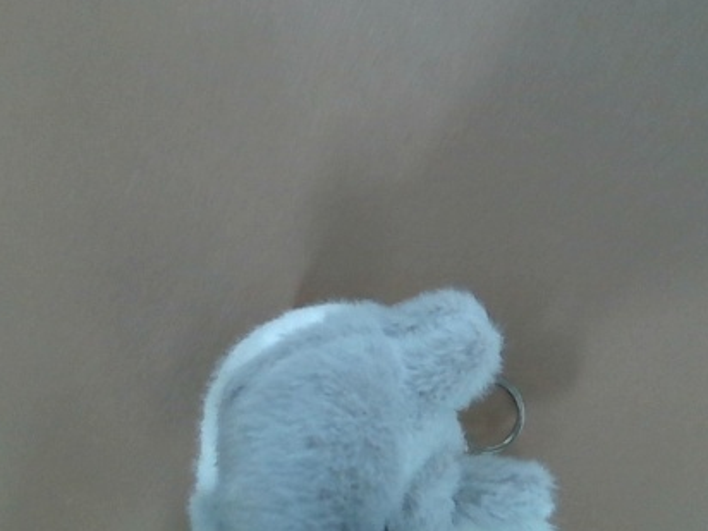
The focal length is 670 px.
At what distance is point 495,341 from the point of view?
0.548 feet

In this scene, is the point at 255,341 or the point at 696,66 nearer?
the point at 255,341

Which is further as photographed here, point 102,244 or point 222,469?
point 102,244

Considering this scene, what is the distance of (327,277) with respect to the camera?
20.5cm

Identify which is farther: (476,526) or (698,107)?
(698,107)

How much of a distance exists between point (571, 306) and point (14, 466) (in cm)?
19.0

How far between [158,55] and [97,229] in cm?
5.7

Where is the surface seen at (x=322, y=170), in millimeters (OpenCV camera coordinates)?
(-10, -28, 201)

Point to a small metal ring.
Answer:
(499, 418)

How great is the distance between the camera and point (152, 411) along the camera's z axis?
21.6cm

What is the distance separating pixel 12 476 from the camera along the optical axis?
0.224 meters

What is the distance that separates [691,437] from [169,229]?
0.575ft

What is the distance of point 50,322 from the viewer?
0.214m

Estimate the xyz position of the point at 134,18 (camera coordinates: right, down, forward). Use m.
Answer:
(-0.065, -0.074, 0.198)

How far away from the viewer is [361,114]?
19.7 cm

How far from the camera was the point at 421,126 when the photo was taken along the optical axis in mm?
197

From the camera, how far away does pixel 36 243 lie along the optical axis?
0.210 m

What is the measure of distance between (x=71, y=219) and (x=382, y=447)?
132 mm

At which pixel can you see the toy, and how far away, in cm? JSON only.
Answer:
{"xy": [349, 442], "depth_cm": 12.8}
